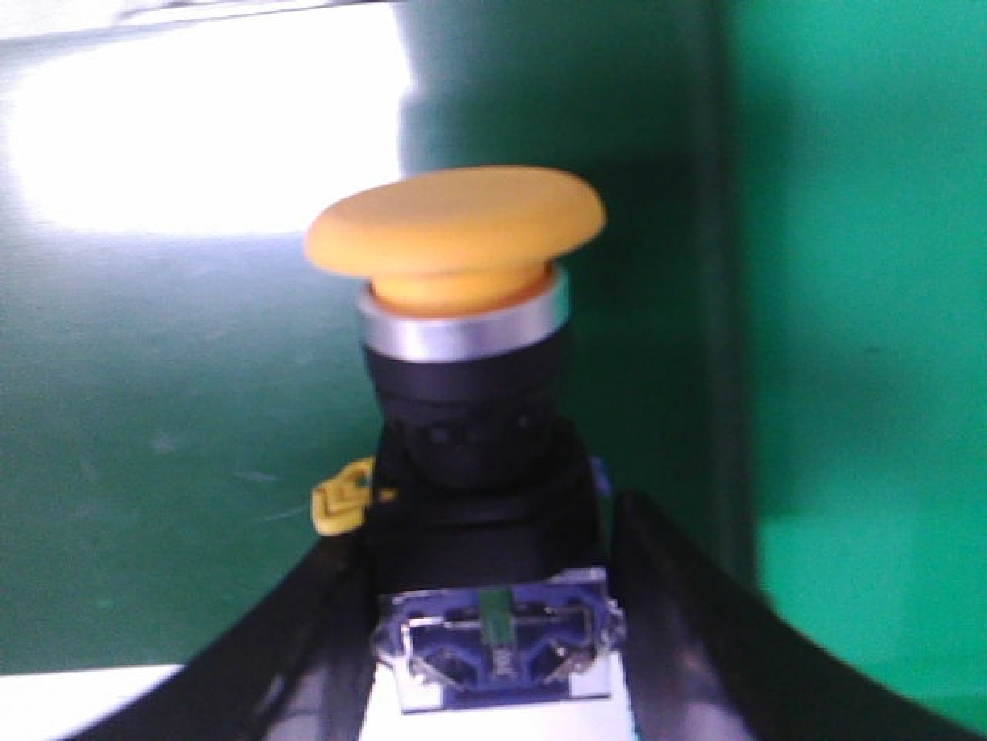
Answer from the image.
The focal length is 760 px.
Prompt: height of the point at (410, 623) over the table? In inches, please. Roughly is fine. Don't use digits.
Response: Three inches.

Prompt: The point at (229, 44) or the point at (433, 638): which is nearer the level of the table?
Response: The point at (229, 44).

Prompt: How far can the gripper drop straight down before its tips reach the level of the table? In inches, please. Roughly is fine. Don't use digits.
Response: Three inches.

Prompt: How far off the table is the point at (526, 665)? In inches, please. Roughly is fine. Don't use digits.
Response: Three inches.

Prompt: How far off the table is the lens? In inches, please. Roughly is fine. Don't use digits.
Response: Seven inches.

